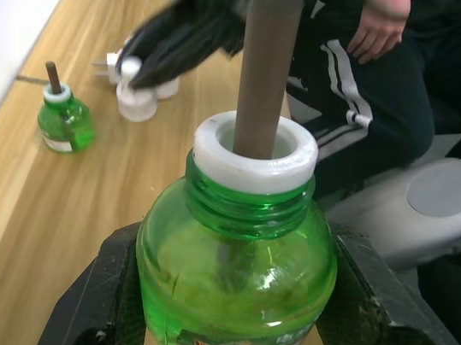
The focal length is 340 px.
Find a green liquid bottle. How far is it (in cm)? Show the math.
Location: (64, 119)
Edges: (38, 124), (88, 111)
Size in the image = √((88 - 38)² + (124 - 111)²) = 52 px
Actual size ≈ 4.0 cm
Depth = focal length × actual size / size in the image = 340 × 4.0 / 52 = 26.2 cm
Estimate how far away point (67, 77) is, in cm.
36.0
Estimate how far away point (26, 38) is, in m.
0.36
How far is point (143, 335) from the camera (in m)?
0.08
